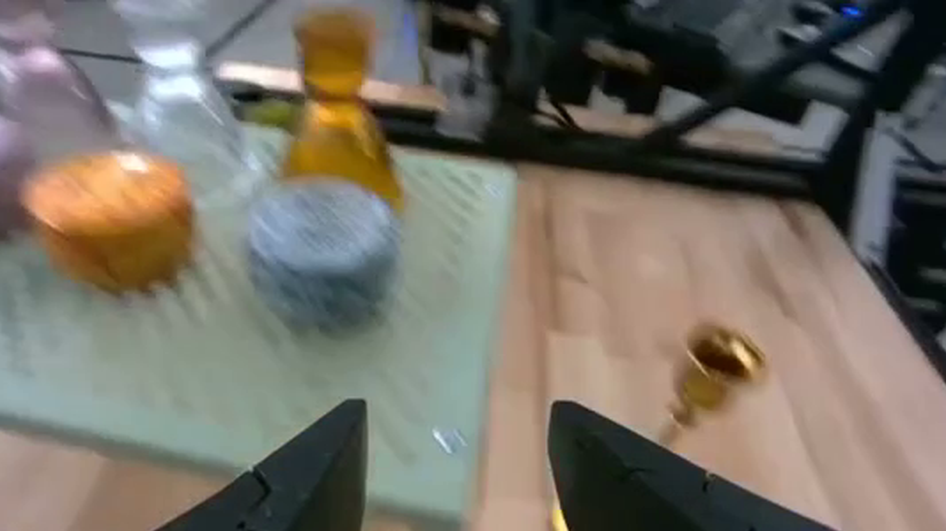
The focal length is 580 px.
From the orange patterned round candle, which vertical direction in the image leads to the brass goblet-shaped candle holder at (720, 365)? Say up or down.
down
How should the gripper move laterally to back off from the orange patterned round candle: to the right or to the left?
right
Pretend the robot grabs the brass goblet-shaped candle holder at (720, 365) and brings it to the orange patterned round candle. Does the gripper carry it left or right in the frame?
left
